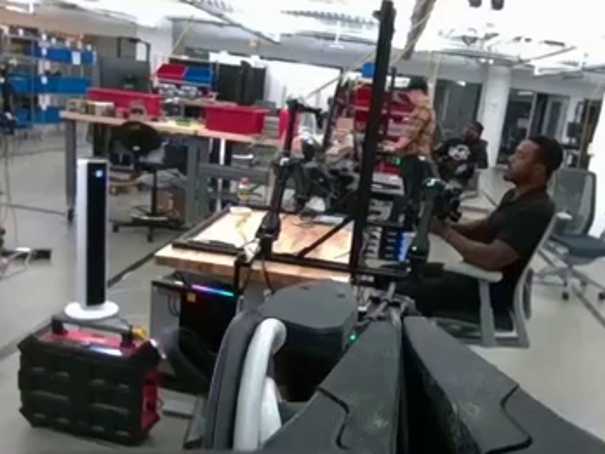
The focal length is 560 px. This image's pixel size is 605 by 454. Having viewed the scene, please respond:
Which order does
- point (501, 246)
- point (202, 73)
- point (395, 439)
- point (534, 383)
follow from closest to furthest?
point (395, 439)
point (501, 246)
point (534, 383)
point (202, 73)

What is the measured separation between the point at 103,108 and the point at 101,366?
3739mm

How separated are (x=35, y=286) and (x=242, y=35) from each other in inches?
117.03

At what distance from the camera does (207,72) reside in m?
5.47

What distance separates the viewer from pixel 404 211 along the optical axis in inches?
123.73

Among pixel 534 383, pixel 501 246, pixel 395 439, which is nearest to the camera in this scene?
pixel 395 439

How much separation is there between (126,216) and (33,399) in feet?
10.72

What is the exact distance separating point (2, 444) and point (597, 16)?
205.36 inches

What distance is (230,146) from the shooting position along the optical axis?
5170 millimetres

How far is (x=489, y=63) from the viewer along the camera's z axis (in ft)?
16.59

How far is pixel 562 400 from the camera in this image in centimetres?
292.0

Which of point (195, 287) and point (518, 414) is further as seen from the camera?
point (195, 287)

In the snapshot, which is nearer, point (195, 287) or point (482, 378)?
point (482, 378)

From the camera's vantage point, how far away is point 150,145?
5246 mm

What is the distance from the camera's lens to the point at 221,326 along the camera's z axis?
102.03 inches

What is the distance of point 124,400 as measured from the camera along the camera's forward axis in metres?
2.24

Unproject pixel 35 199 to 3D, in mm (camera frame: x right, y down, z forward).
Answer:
(-2551, -263, 5638)

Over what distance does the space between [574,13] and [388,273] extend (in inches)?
145.14

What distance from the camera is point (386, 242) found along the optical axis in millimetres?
2937

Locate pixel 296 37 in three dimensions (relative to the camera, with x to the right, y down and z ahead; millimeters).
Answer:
(-43, -1777, 5361)

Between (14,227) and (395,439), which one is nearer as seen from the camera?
(395,439)

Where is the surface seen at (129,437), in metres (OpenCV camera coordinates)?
(-0.682, 0.838, 2.267)

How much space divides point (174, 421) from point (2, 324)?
4.729ft
